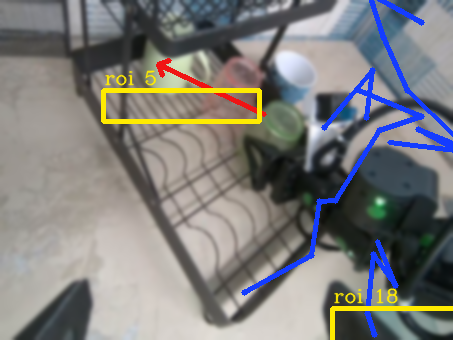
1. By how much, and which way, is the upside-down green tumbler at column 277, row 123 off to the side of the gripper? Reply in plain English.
That's 9.7 cm right.
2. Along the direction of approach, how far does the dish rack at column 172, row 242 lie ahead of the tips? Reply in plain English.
Around 18.7 cm to go.
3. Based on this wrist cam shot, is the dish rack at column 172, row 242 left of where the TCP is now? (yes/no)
Yes.
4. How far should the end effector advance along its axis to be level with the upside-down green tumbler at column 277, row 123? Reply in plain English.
Looks like 30.2 cm.
